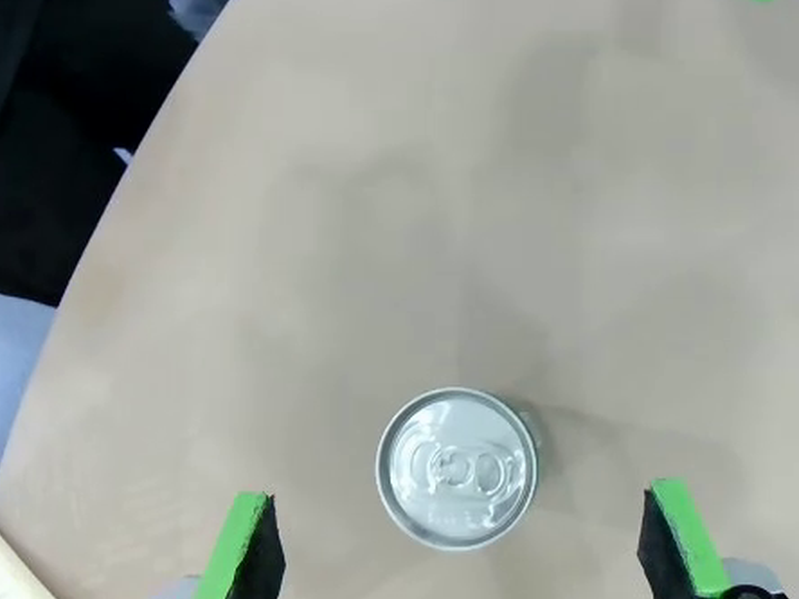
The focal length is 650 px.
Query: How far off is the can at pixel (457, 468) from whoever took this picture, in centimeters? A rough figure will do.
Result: Roughly 20 cm from the viewpoint.
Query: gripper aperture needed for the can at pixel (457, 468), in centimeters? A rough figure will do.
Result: Maybe 5 cm.
